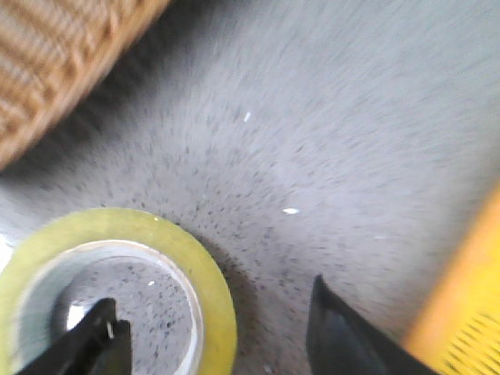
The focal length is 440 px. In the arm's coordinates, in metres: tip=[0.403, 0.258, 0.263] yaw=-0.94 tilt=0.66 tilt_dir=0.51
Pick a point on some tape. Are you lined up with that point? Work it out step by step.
Tape: pixel (78, 229)
Going straight down, the gripper lands at: (200, 333)
Offset right in the picture ≈ -0.056 m
Offset up in the picture ≈ 0.047 m
Picture right, in the arm's axes = (cos(yaw), sin(yaw)) = (cos(-0.94), sin(-0.94)) = (0.590, -0.808)
Picture up, in the arm's axes = (-sin(yaw), cos(yaw)) = (0.808, 0.590)
Move = offset right * picture right + offset up * picture up = -0.056 * (0.590, -0.808) + 0.047 * (0.808, 0.590) = (0.005, 0.073) m
New position = tip + move = (0.403, 0.258) + (0.005, 0.073) = (0.408, 0.331) m
Length of the move = sqrt(0.005^2 + 0.073^2) = 0.073 m
Lined up (within 0.02 m)? 0.073 >= 0.02, so no
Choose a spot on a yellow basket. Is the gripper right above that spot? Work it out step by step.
Yellow basket: pixel (9, 65)
Going straight down, the gripper lands at: (200, 333)
Offset right in the picture ≈ -0.106 m
Offset up in the picture ≈ 0.149 m
Picture right, in the arm's axes = (cos(yaw), sin(yaw)) = (cos(-0.94), sin(-0.94)) = (0.590, -0.808)
Picture up, in the arm's axes = (-sin(yaw), cos(yaw)) = (0.808, 0.590)
Move = offset right * picture right + offset up * picture up = -0.106 * (0.590, -0.808) + 0.149 * (0.808, 0.590) = (0.058, 0.174) m
New position = tip + move = (0.403, 0.258) + (0.058, 0.174) = (0.461, 0.432) m
Length of the move = sqrt(0.058^2 + 0.174^2) = 0.183 m
Lined up (within 0.02 m)? 0.183 >= 0.02, so no
